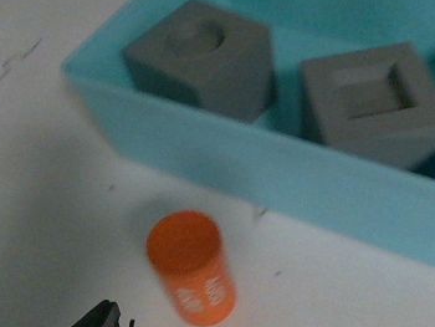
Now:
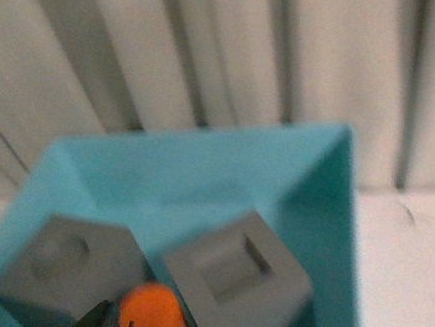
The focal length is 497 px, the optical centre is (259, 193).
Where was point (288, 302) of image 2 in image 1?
[425, 140]
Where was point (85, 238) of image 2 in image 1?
[223, 26]
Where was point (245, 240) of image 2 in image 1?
[393, 73]
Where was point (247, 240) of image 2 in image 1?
[396, 73]
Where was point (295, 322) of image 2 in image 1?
[421, 167]
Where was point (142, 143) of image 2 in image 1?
out of view
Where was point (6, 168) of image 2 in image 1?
out of view
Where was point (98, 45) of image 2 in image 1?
out of view
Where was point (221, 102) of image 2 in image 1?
out of view
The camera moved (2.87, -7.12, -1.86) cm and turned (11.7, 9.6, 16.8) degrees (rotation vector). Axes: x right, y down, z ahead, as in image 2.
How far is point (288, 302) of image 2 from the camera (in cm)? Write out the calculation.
Match in image 1: (425, 140)
Lens distortion: small
Without the rotation = (425, 140) rotated by (-11.7, -9.6, -16.8) degrees = (330, 209)
Parallax in y = 209 - 302 = -93 px
Pixels from centre = 209 - 193 = 16 px
Depth = (focal length * move down - pixels from centre * move ahead) / parallax = (497 * (-7.12) - 16 * (-1.86)) / (-93) = (-3538.64 - (-29.76)) / (-93) = -3508.88 / (-93) = 37.7 cm
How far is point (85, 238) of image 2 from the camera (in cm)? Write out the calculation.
Match in image 1: (223, 26)
Lens distortion: small
Without the rotation = (223, 26) rotated by (-11.7, -9.6, -16.8) degrees = (110, 157)
Parallax in y = 157 - 238 = -81 px
Pixels from centre = 157 - 193 = -36 px
Depth = (focal length * move down - pixels from centre * move ahead) / parallax = (497 * (-7.12) - (-36) * (-1.86)) / (-81) = (-3538.64 - 66.96) / (-81) = -3605.6 / (-81) = 44.5 cm
